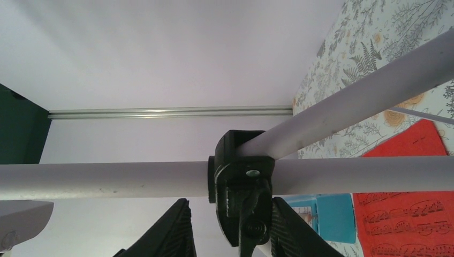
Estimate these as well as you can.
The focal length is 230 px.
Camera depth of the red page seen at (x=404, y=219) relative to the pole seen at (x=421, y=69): farther.
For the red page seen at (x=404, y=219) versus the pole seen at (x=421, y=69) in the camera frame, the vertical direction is down.
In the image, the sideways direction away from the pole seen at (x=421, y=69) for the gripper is left.
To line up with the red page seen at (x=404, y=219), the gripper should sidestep right.
